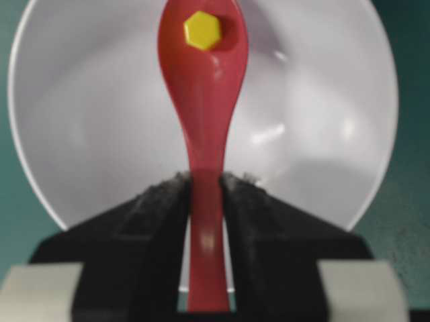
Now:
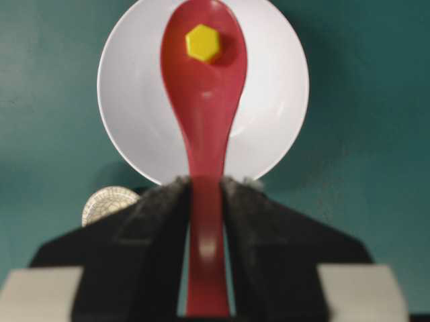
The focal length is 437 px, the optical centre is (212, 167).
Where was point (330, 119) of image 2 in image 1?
[412, 159]
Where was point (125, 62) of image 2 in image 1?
[62, 90]
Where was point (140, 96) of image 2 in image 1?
[99, 138]
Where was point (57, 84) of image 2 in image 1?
out of view
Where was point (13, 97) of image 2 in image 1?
out of view
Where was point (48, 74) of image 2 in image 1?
out of view
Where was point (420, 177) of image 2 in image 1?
out of view
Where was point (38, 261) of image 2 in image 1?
on the gripper
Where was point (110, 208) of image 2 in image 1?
hidden
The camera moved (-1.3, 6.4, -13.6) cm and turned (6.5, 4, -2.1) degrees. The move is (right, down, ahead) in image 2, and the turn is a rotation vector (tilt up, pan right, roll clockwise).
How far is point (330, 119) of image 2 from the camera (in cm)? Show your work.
In image 1: (412, 159)
Lens distortion: small
With the camera's turn undone = (412, 159) rotated by (-6.5, -4, 2.1) degrees = (376, 215)
Disparity in y = 215 - 119 = 96 px
Pixels from centre = 215 - 167 = 48 px
Depth = (focal length * move down - pixels from centre * move ahead) / disparity = (437 * 6.4 - 48 * (-13.6)) / 96 = (2796.8 - (-652.8)) / 96 = 3449.6 / 96 = 35.9 cm
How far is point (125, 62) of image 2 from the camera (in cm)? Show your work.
In image 1: (62, 90)
Lens distortion: small
With the camera's turn undone = (62, 90) rotated by (-6.5, -4, 2.1) degrees = (32, 133)
Disparity in x = 32 - 125 = -93 px
Pixels from centre = 32 - 212 = -180 px
Depth = (focal length * move right - pixels from centre * move ahead) / disparity = (437 * (-1.3) - (-180) * (-13.6)) / (-93) = (-568.1 - 2448) / (-93) = -3016.1 / (-93) = 32.4 cm
